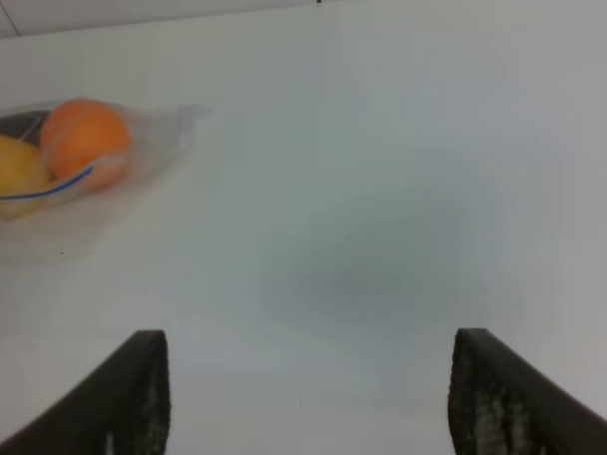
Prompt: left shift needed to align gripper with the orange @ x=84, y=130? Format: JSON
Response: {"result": true}

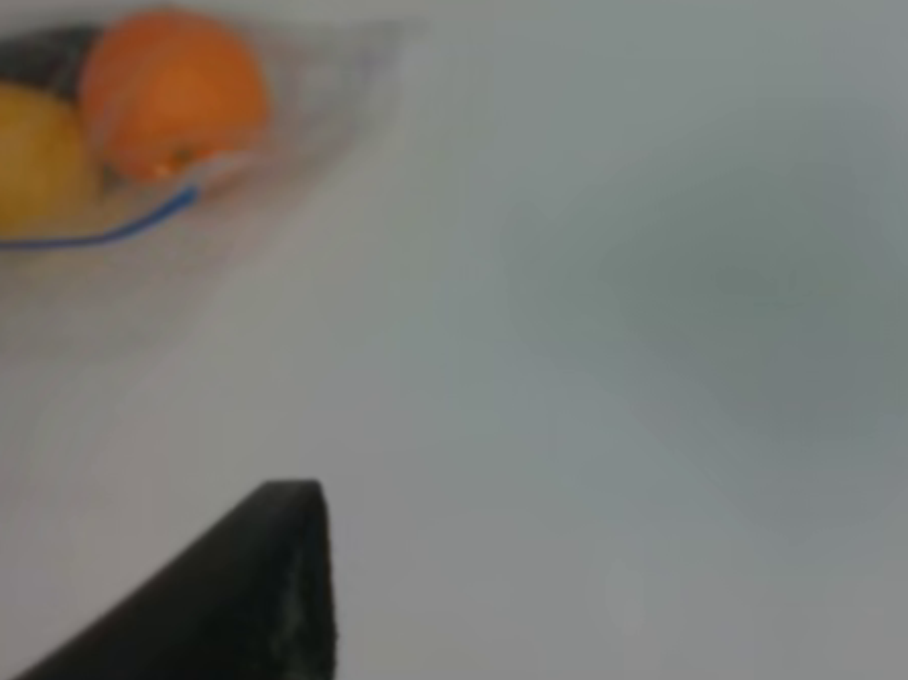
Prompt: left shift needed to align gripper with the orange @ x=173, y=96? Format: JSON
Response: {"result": true}

